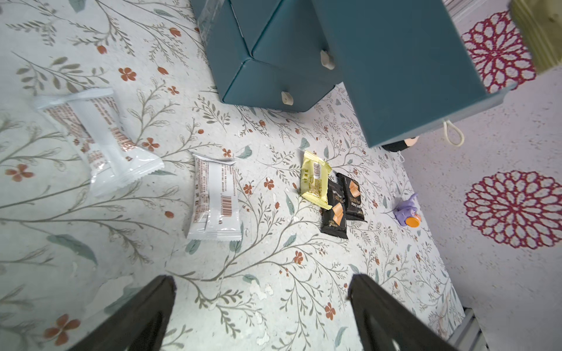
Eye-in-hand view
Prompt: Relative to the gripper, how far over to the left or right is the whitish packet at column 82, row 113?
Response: 14.5 centimeters left

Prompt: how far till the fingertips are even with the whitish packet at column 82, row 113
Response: 9.6 centimeters

